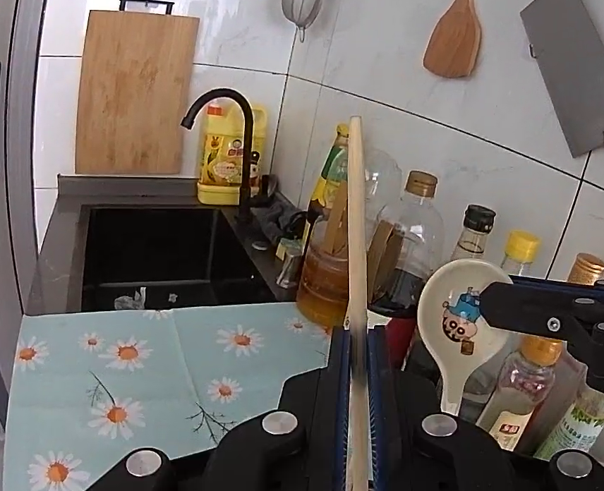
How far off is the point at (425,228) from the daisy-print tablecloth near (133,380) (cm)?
37.9 cm

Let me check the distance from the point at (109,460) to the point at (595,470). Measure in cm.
41.2 cm

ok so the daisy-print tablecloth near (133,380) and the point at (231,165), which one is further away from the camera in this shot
the point at (231,165)

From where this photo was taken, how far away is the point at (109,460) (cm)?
35.1 cm

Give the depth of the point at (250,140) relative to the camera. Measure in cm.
88.3 cm

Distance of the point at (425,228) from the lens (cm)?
48.2 cm

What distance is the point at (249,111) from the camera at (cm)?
84.5 cm

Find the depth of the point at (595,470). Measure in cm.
5.7 cm

